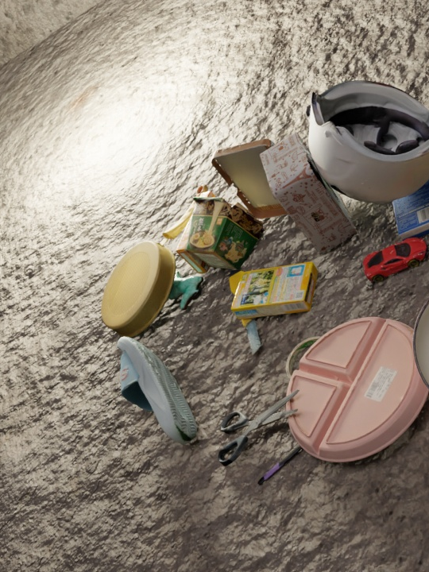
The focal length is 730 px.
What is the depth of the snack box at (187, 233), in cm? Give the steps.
Endpoints: (205, 185), (199, 274)
Real size ≈ 17.6 cm
Size in pixels = √((205 − 199)² + (274 − 185)²) = 89 px
Distance = focal length × real size ÷ size in pixels = 730 × 17.6 ÷ 89 = 144.4 cm
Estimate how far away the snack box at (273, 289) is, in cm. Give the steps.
Endpoints: (229, 287), (318, 275)
Real size ≈ 15.2 cm
Size in pixels = √((318 − 229)² + (287 − 275)²) = 90 px
Distance = focal length × real size ÷ size in pixels = 730 × 15.2 ÷ 90 = 123.3 cm
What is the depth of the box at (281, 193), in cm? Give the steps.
Endpoints: (250, 141), (326, 251)
Real size ≈ 23.5 cm
Size in pixels = √((326 − 250)² + (251 − 141)²) = 134 px
Distance = focal length × real size ÷ size in pixels = 730 × 23.5 ÷ 134 = 128.0 cm
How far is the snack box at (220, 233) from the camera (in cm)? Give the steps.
Endpoints: (189, 233), (261, 233)
Real size ≈ 13.7 cm
Size in pixels = 261 − 189 = 72 px
Distance = focal length × real size ÷ size in pixels = 730 × 13.7 ÷ 72 = 138.9 cm
